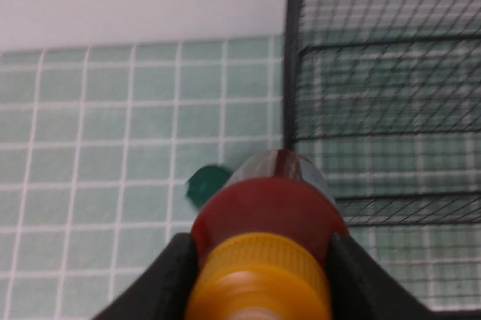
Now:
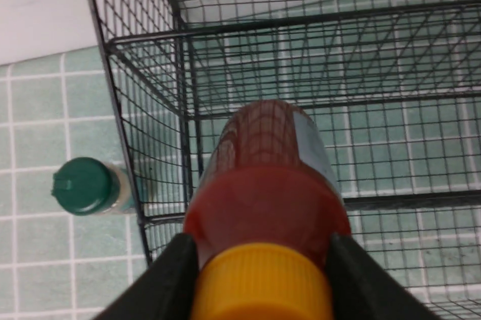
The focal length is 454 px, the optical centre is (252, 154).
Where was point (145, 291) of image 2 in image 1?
on the gripper
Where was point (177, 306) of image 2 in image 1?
on the gripper
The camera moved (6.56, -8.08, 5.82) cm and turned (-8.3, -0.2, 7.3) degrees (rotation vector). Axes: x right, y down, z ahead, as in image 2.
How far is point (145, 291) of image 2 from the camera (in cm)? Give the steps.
Same point in image 1: it moves with the camera, so can't triangulate
Depth ≈ 8.6 cm
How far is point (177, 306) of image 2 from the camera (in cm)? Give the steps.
Same point in image 1: it moves with the camera, so can't triangulate
Depth ≈ 8.9 cm
